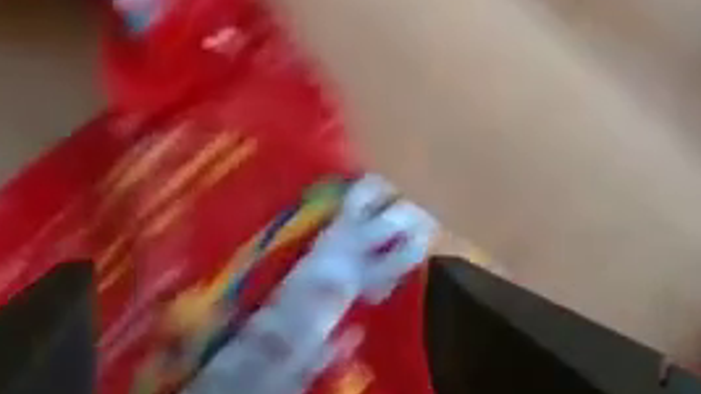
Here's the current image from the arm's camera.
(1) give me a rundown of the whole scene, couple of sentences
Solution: Very blurry close-up of something shiny and red with white, yellow and blue markings, lying over a plain beige surface. Dark gripper fingers come in at the lower left and lower right.
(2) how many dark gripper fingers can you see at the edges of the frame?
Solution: two
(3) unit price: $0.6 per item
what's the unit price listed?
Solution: $0.6 per item
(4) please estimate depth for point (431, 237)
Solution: About 0.136 m.
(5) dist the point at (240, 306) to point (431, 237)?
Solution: About 0.032 m.
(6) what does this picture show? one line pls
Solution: A motion-blurred wrist-cam view of a red item with multicolored print between two dark gripper fingers, with a beige background.
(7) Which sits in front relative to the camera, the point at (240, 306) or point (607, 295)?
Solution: The point at (240, 306).
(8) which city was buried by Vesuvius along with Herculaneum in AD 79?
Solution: Pompeii
